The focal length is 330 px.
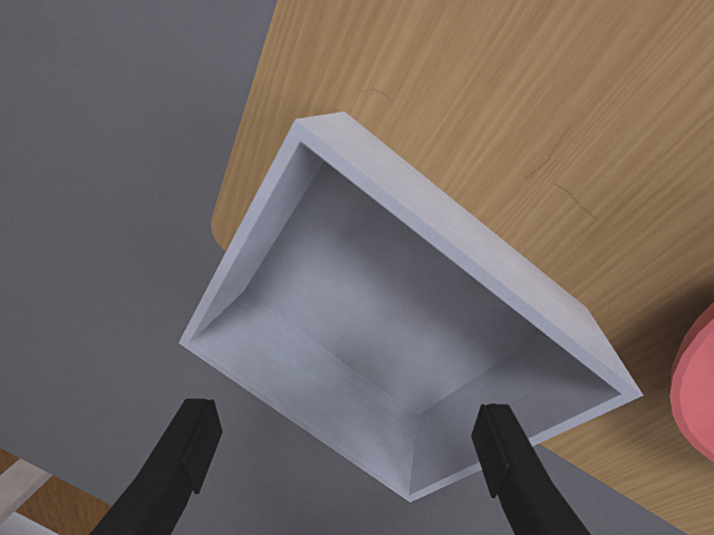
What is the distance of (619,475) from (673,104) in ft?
0.652

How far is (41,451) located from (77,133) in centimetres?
43.9

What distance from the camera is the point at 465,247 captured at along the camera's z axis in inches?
4.08

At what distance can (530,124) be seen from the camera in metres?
0.123

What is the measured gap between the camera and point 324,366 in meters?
0.188

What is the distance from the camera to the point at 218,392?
0.252 m

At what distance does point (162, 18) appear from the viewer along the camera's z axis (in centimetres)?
13.8

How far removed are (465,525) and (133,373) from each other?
290 mm

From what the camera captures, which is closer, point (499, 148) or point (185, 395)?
point (499, 148)

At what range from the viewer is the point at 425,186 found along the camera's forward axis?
0.129 metres

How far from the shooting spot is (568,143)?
12.3 cm

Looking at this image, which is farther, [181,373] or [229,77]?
[181,373]

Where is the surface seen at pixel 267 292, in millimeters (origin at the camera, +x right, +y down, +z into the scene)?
(-52, 14, 189)

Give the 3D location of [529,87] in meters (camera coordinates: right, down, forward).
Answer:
(0.062, -0.065, 0.118)

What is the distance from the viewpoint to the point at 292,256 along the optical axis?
173 millimetres

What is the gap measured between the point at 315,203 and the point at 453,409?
132 millimetres

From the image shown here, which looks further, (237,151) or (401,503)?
(401,503)
